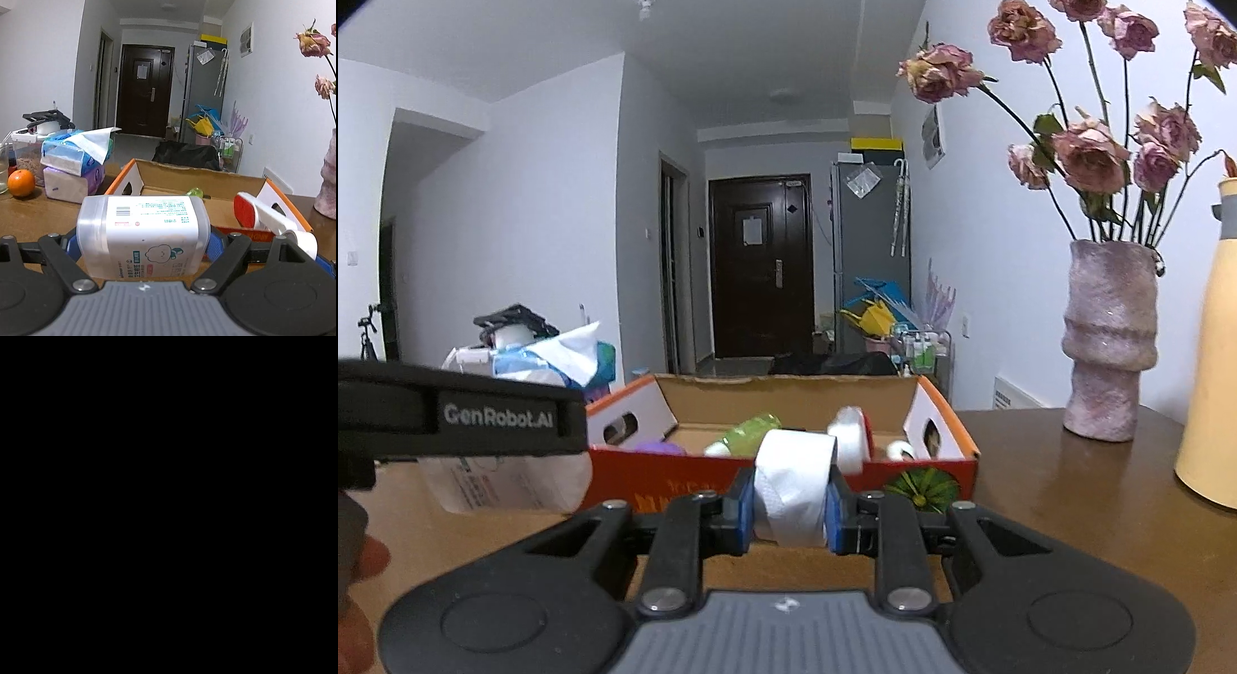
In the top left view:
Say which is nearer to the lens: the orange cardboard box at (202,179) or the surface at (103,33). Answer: The orange cardboard box at (202,179)
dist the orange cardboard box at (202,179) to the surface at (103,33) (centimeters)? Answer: 362.1 centimeters
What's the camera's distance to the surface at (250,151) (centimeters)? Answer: 178.5 centimeters
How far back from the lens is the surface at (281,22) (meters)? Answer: 1.125 meters
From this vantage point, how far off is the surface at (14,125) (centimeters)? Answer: 240.0 centimeters
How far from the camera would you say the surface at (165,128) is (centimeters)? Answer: 467.6 centimeters
